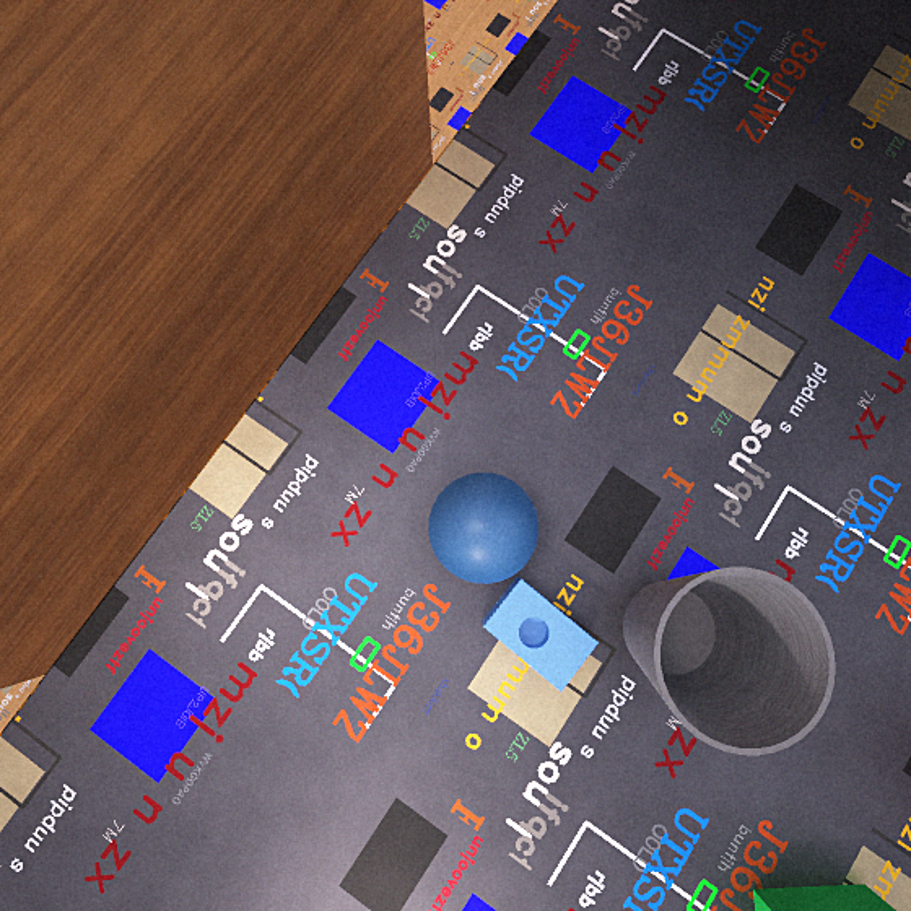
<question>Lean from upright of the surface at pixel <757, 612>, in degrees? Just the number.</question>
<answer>8</answer>
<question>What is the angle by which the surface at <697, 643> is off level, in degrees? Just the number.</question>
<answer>0</answer>
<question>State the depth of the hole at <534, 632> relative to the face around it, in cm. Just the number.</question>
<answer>1.2</answer>
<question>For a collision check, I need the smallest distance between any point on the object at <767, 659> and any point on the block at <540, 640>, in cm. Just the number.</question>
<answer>1.9</answer>
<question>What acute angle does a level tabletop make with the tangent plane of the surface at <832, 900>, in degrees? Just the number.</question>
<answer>90</answer>
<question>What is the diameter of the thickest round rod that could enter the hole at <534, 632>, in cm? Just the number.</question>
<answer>1.9</answer>
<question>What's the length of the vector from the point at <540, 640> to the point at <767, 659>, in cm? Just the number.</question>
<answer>12.6</answer>
